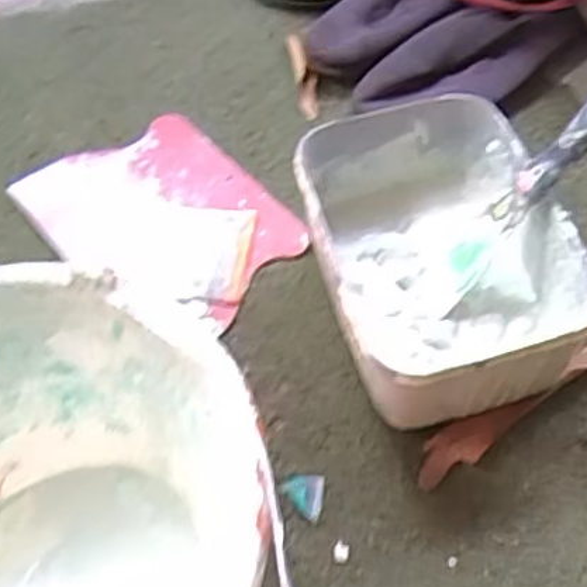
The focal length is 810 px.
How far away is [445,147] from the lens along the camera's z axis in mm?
564

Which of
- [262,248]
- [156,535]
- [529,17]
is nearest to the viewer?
[156,535]

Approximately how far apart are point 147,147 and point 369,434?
295 millimetres

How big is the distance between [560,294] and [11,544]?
35.7cm

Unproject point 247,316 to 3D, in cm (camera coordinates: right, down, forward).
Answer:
(-3.1, 1.5, 55.1)

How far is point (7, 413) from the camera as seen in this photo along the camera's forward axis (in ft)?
1.484

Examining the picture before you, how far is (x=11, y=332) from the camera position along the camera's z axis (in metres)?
0.419

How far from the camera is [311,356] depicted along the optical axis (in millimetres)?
533

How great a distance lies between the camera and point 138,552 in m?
0.450

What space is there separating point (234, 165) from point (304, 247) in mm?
97

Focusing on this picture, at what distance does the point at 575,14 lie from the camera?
63.9cm

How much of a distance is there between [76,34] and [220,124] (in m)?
0.176

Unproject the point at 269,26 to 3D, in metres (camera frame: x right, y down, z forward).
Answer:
(-0.021, -0.237, 0.716)

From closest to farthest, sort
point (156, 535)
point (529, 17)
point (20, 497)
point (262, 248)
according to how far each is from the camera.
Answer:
point (156, 535) < point (20, 497) < point (262, 248) < point (529, 17)

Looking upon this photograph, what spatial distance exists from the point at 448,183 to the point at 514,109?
0.372 ft

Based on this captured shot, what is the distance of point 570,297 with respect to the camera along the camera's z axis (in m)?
0.480

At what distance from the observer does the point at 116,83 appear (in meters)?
0.687

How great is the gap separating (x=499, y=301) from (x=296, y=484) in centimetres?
17.5

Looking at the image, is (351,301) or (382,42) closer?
(351,301)

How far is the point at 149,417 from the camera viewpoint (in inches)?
17.23

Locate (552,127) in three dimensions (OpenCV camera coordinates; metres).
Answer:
(0.201, -0.129, 0.630)

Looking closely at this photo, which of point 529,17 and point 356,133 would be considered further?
point 529,17

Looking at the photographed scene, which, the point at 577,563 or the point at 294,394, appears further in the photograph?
the point at 294,394
